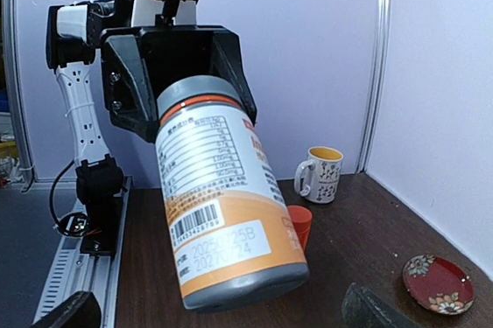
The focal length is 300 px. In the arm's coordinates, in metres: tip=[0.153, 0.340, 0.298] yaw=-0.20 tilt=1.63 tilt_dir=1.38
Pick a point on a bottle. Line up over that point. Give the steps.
Bottle: pixel (239, 254)
Where the gripper would land: (221, 312)
Error right in the picture: about 0.005 m
Error up in the picture: about 0.011 m
Picture right, in the arm's axes = (cos(yaw), sin(yaw)) = (cos(-0.20), sin(-0.20)) = (0.980, -0.199)
Picture up, in the arm's axes = (-sin(yaw), cos(yaw)) = (0.199, 0.980)
Move = error right * picture right + error up * picture up = 0.005 * (0.980, -0.199) + 0.011 * (0.199, 0.980) = (0.007, 0.010) m
Target = tip + move = (0.153, 0.340) + (0.007, 0.010) = (0.160, 0.350) m
Length of the move = sqrt(0.007^2 + 0.010^2) = 0.012 m
Lined up to begin with (within 0.02 m)? 0.012 < 0.02, so yes
